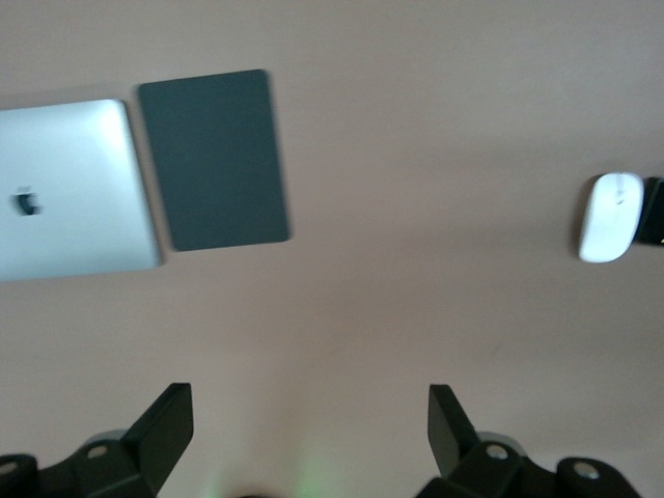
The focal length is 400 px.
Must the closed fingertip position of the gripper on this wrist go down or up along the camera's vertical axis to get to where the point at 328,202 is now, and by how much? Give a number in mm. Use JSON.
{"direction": "up", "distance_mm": 126}

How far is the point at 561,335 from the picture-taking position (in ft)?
1.846

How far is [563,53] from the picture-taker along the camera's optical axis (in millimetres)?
455

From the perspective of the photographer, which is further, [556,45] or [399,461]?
[399,461]

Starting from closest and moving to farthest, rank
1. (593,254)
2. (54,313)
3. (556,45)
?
(556,45)
(593,254)
(54,313)

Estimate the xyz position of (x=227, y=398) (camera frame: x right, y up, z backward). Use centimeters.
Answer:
(-16.1, -21.8, -59.9)

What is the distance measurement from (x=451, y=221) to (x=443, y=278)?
0.078 m

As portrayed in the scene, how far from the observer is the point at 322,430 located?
61.4 cm

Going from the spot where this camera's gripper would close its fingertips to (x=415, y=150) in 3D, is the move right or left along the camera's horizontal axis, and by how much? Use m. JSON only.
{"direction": "right", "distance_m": 0.108}

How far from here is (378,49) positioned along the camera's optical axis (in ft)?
1.493

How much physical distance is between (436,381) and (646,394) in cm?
31.5

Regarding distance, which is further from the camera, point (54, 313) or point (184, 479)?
point (184, 479)

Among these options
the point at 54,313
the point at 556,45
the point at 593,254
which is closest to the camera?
the point at 556,45

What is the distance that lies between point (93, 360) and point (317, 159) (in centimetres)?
43.7

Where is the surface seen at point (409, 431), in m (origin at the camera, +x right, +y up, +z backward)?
(0.113, -0.272, -0.613)

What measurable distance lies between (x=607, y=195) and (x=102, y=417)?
76.9cm

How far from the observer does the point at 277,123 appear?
0.480 metres

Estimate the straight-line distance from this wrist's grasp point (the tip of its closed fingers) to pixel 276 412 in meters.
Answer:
0.482

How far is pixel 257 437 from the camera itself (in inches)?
24.42

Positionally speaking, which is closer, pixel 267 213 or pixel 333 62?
pixel 333 62

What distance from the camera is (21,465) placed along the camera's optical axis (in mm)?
97

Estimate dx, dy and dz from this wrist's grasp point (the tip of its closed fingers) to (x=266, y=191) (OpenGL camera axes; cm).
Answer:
(-7.6, 14.0, -33.9)

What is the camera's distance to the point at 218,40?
17.85 inches

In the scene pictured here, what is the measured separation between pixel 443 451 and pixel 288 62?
17.48 inches

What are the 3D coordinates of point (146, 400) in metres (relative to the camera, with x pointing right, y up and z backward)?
(-0.284, -0.223, -0.602)

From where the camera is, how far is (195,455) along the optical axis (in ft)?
2.075

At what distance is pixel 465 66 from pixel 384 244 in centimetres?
23.0
